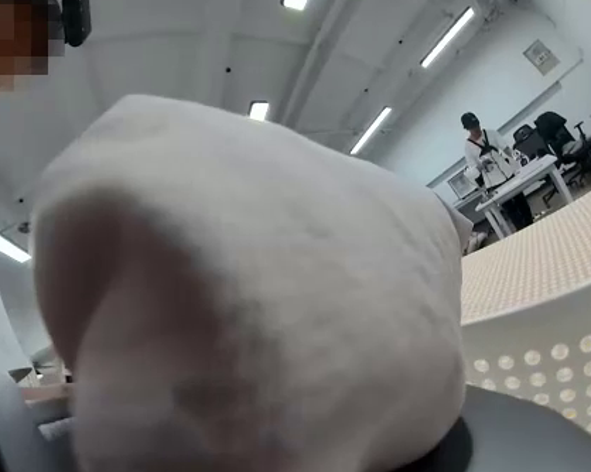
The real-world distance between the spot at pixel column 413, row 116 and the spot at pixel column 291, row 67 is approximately three hundred three centimetres.
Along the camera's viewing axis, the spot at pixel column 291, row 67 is two hundred fifty-nine centimetres out.
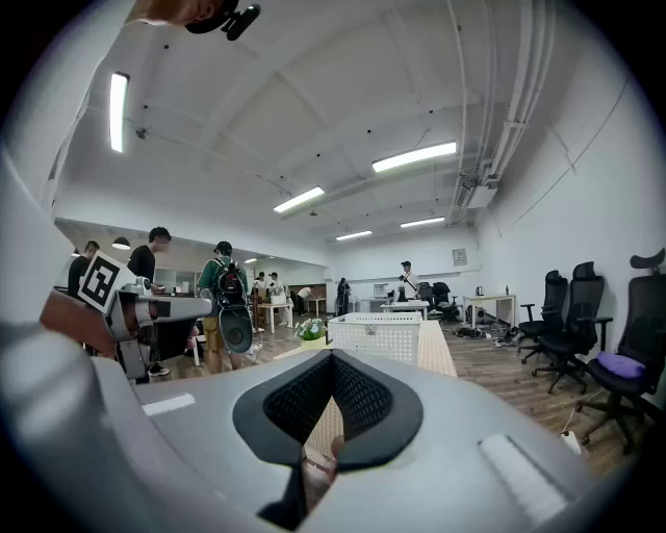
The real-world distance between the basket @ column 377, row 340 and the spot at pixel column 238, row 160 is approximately three hundred seventy-one centimetres.
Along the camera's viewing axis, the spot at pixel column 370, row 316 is seventy-six centimetres out.
